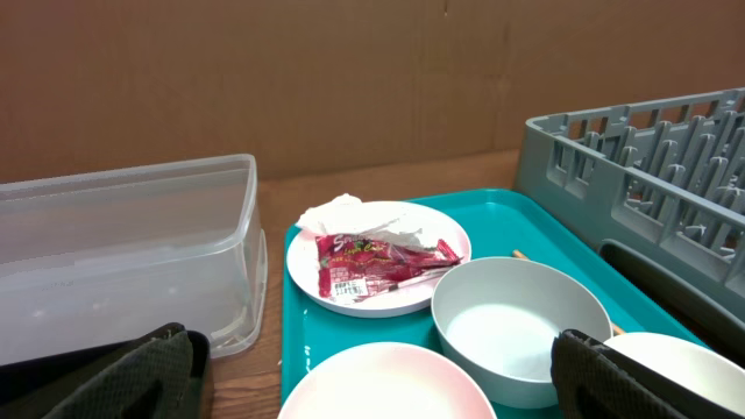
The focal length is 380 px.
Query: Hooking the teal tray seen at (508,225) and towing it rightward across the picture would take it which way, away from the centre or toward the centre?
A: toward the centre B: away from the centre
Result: B
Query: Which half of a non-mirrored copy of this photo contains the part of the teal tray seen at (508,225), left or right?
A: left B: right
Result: B
